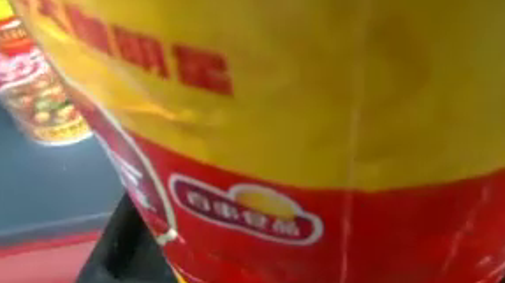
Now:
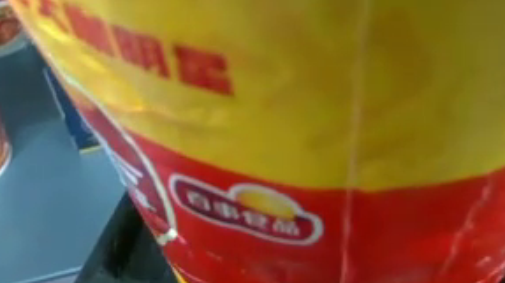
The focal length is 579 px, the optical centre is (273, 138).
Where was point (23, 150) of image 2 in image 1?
hidden
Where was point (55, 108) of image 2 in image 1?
hidden
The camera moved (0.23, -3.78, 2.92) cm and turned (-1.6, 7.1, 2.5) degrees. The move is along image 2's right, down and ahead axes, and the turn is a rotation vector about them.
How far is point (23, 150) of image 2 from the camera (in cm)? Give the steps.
Match in image 1: hidden, so can't triangulate
Depth by eye ~ 36.8 cm
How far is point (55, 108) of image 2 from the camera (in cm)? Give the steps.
Match in image 1: hidden, so can't triangulate
Depth by eye ~ 39.4 cm
